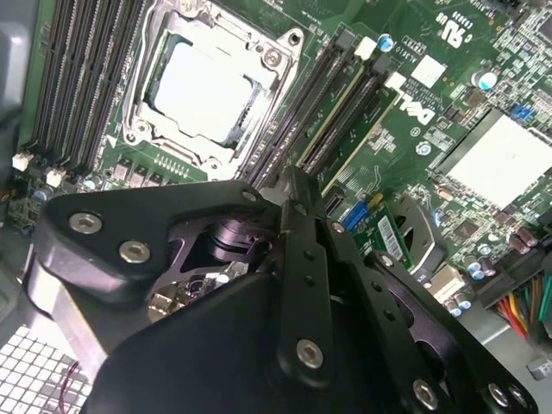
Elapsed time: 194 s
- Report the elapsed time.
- 194 s
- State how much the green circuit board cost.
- Can't tell from the photo.
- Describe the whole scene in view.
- A black gripper with metal screws reaches over a green computer circuit board. The board has a processor socket in a metal frame, long memory slots on both sides of it, and many small components. Coloured wires are visible at the right, and a white grid surface shows at the lower left.
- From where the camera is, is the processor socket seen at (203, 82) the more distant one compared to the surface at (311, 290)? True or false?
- True.
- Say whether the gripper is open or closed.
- The gripper looks closed, with its fingers close together.
